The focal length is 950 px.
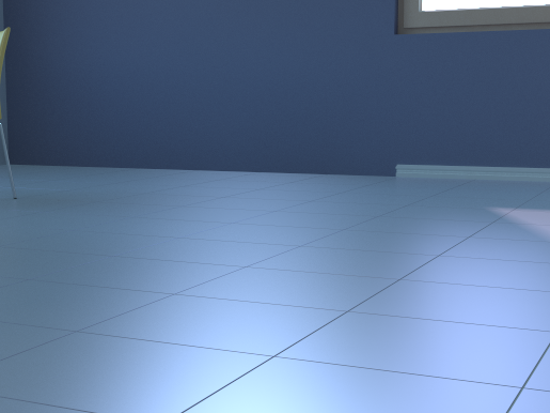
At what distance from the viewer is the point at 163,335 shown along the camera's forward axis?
5.45 feet

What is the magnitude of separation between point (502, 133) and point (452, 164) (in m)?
0.29

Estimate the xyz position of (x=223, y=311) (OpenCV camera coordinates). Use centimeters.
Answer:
(-10, 21, 184)

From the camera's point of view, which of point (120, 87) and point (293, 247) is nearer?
point (293, 247)

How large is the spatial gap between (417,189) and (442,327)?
251 cm

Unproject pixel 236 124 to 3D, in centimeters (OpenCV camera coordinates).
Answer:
(-21, -45, 520)

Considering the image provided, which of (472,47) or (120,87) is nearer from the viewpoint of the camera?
(472,47)

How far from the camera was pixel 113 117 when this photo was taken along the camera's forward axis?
5520mm

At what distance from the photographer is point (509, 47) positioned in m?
4.58

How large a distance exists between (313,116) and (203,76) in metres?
0.69

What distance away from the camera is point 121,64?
215 inches

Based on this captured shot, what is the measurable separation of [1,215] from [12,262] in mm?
1004

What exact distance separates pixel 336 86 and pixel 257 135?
52cm

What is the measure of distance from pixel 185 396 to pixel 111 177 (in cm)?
369

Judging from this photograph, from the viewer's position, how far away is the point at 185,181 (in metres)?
4.65

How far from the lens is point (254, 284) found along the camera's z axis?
6.94 ft

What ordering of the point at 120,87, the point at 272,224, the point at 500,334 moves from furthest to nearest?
1. the point at 120,87
2. the point at 272,224
3. the point at 500,334

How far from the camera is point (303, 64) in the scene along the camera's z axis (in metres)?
5.00

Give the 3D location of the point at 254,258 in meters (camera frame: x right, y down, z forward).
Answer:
(-0.05, 0.13, 2.45)

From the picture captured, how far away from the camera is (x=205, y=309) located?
1860mm

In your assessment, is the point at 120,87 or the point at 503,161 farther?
the point at 120,87

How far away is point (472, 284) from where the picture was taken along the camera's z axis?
2.12 meters

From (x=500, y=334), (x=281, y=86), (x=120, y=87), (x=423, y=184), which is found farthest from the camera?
(x=120, y=87)
